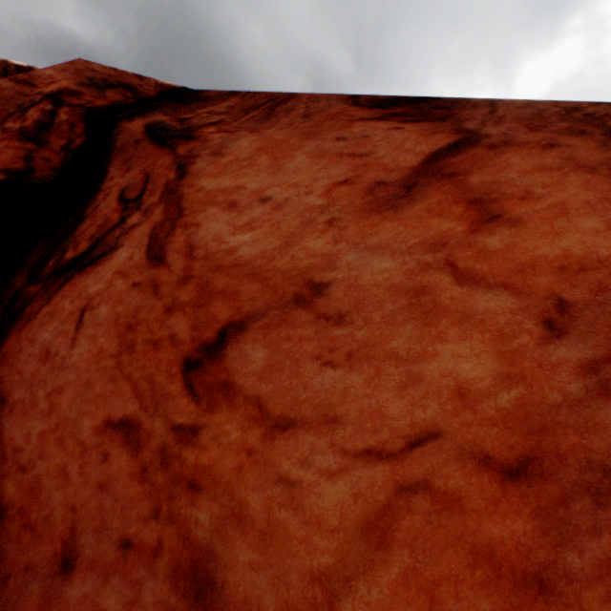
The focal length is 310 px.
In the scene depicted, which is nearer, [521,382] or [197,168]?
[521,382]

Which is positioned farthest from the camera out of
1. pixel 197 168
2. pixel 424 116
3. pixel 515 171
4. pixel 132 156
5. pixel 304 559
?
pixel 132 156

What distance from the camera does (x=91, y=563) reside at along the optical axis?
226 cm

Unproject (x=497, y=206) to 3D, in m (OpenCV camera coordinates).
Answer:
(1.66, -0.85, 2.63)

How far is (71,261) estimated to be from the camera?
422cm

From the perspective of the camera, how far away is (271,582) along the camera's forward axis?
1779mm

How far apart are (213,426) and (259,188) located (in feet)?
8.20

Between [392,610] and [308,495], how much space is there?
2.16ft

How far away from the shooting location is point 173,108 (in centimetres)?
492

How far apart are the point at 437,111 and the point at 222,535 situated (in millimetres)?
4555

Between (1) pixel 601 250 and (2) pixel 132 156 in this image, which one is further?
(2) pixel 132 156

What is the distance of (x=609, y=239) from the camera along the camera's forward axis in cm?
228

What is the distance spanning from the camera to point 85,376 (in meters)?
3.10

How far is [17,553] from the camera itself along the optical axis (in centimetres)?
255

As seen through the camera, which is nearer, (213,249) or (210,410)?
(210,410)

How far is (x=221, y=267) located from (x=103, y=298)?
1.63m

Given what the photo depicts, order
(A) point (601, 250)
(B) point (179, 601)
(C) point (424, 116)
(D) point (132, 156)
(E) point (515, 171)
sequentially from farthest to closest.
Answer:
(D) point (132, 156), (C) point (424, 116), (E) point (515, 171), (A) point (601, 250), (B) point (179, 601)

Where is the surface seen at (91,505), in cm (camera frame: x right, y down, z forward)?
(-173, 161, 246)

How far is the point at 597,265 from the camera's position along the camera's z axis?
2199mm

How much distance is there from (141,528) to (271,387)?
1379 millimetres

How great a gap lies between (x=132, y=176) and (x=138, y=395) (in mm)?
3404

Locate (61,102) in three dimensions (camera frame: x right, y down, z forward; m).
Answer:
(-3.67, -3.06, 4.60)

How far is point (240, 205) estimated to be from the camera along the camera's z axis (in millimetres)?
3361
